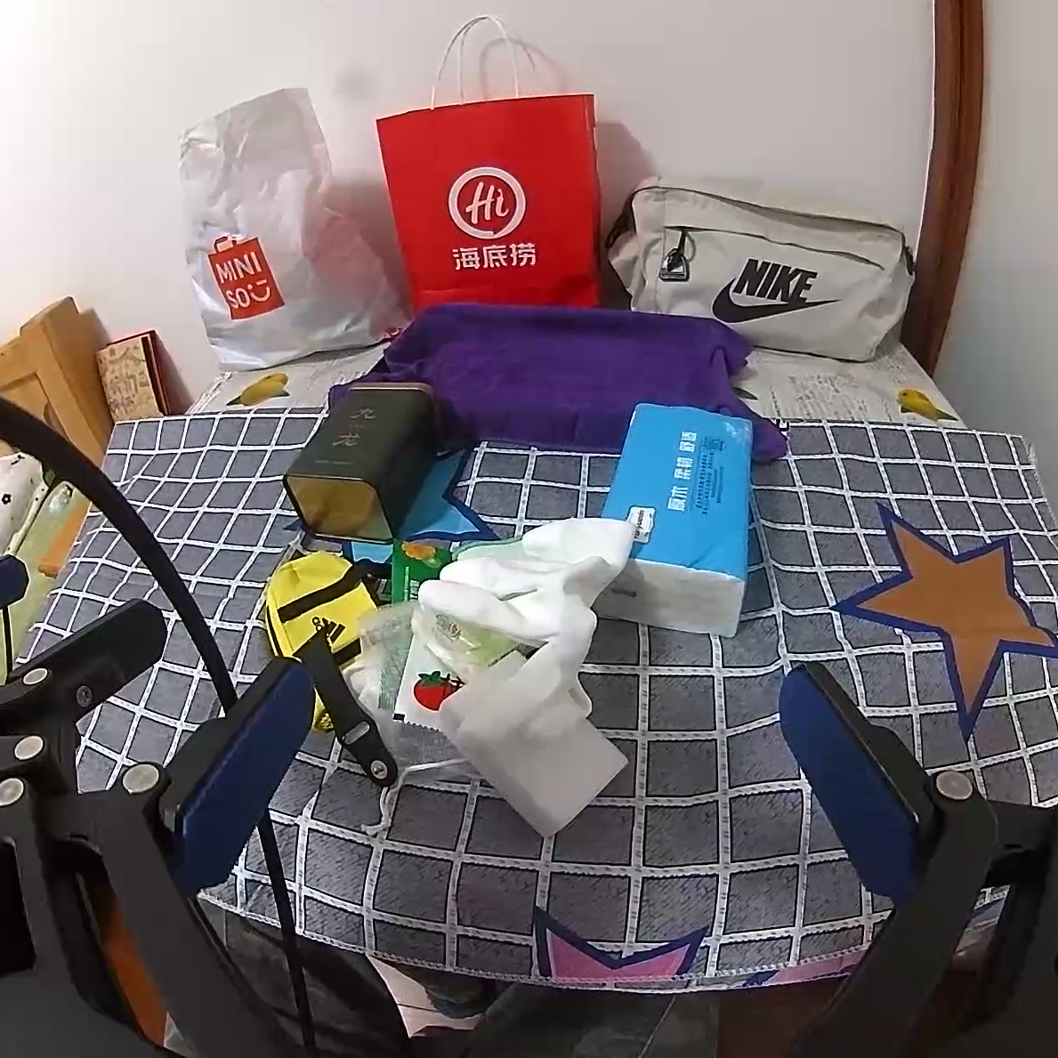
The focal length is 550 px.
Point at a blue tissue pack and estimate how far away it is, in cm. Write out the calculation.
Position in the image: (682, 473)
Opposite edges: (602, 512), (749, 525)
Span in the image = √((749 − 602)² + (525 − 512)²) = 148 px
Real span ≈ 8.5 cm
Distance from the camera = focal length × real span / span in the image = 550 × 8.5 / 148 = 31.6 cm
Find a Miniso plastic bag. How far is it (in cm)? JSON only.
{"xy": [286, 280], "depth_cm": 51.4}
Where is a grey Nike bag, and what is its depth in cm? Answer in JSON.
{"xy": [791, 277], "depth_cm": 51.7}
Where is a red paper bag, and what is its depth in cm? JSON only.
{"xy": [494, 192], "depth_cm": 52.1}
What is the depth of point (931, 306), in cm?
62.8
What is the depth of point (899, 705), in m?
0.255
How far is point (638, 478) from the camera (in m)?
0.334
